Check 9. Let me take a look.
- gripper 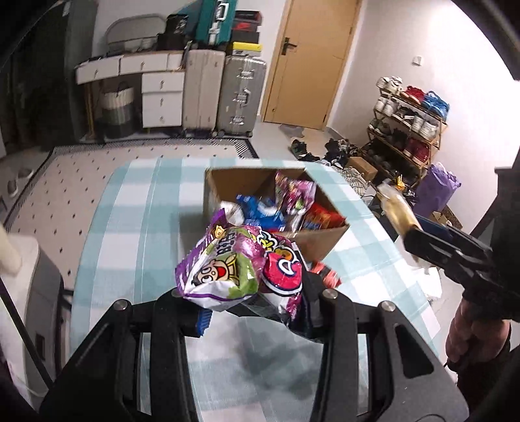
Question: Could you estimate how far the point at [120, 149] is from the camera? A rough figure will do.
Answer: 150 cm.

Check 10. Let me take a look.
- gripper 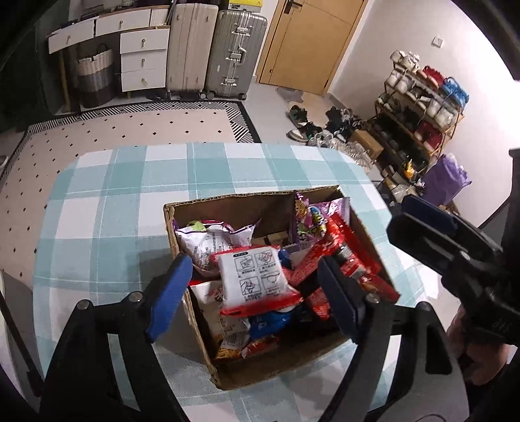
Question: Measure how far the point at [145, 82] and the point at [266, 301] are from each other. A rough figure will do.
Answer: 177 cm.

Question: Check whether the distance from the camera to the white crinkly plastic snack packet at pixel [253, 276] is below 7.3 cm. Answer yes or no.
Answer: No.

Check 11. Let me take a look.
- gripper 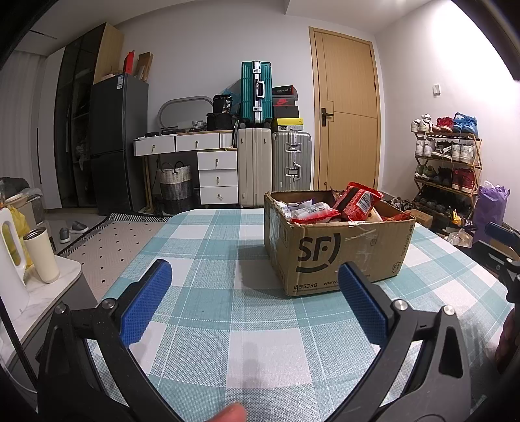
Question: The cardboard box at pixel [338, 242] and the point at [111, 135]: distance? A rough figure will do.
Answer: 236 cm.

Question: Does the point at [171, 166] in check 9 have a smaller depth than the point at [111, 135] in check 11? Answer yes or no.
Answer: Yes.

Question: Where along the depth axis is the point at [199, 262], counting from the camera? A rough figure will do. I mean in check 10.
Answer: 19 cm.

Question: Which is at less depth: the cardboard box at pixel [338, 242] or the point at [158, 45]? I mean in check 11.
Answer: The cardboard box at pixel [338, 242].

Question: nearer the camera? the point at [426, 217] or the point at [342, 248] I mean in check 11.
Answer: The point at [342, 248].

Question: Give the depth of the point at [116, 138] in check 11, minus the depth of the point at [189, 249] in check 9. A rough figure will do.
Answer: 133 cm.

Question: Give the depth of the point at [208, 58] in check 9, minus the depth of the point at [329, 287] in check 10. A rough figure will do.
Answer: 128 cm.

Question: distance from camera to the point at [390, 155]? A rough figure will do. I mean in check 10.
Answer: 153 cm.

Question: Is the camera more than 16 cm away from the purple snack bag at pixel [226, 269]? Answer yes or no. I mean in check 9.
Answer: No.

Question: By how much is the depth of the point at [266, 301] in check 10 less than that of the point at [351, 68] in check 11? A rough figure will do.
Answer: 222 cm.

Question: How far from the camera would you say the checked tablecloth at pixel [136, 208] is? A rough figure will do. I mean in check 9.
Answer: 42 cm.

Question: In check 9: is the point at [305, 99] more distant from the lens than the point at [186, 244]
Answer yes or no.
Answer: Yes.

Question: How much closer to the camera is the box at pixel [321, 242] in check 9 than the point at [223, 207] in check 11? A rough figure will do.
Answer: 178 cm.

